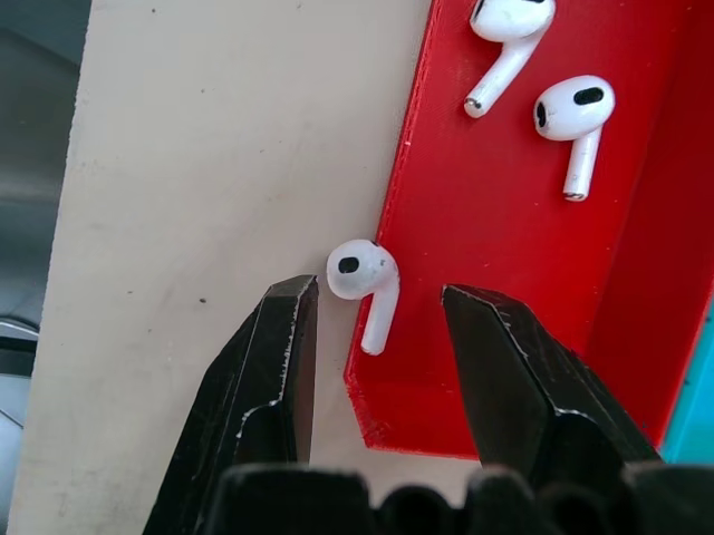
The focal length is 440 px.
Compute the norm of the vector from pixel (x=129, y=262) to the red tray at (x=503, y=223). A rough figure will do. -> Roughly 100 mm
Based on this photo, what's the distance between pixel (x=71, y=265) and pixel (x=638, y=220)? A rough figure will do. -> Roughly 151 mm
How far away from the viewer does the red tray at (x=503, y=223) sit? A rough figure will do. -> Roughly 121 mm
Find out if pixel (x=107, y=133) is farther than 170 mm from the camera -> Nope
